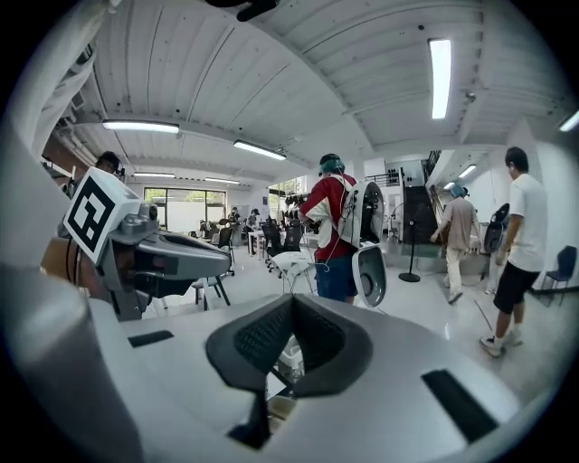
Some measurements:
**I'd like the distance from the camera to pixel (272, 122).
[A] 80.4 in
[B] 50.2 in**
[A]

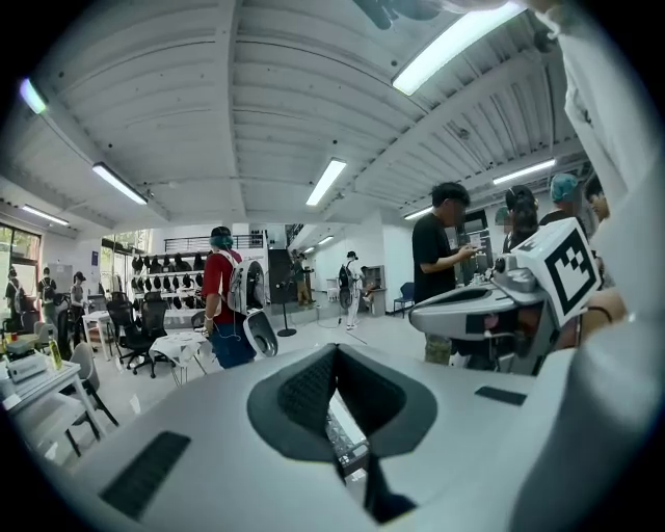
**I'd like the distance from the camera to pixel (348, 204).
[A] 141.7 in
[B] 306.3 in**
[A]

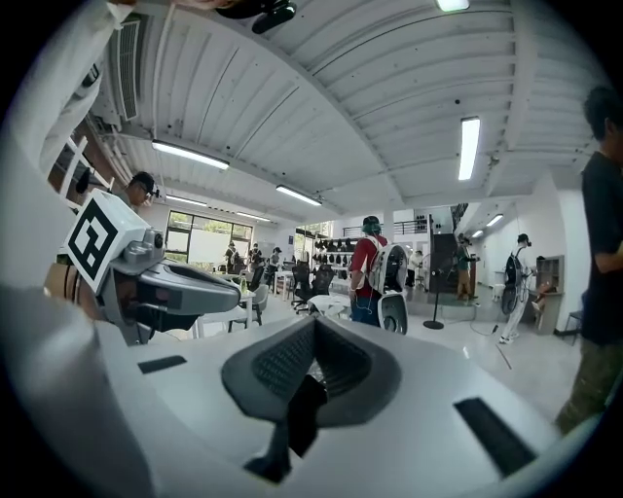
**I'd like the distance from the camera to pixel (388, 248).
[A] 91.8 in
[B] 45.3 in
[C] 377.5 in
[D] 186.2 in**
[B]

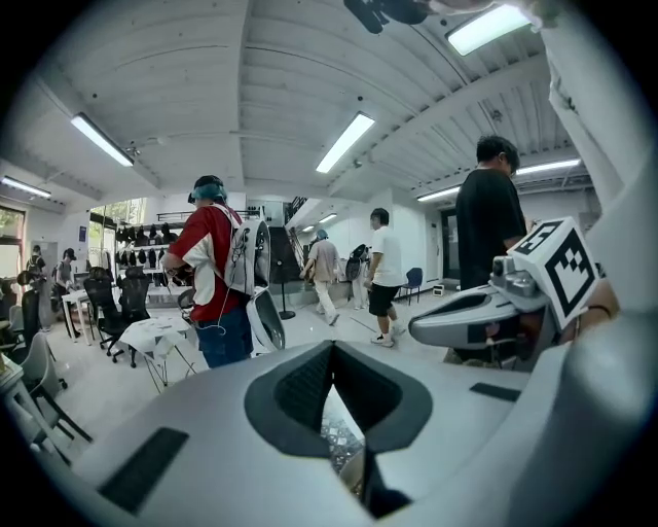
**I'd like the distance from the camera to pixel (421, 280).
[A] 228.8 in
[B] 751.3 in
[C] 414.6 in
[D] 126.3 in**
[D]

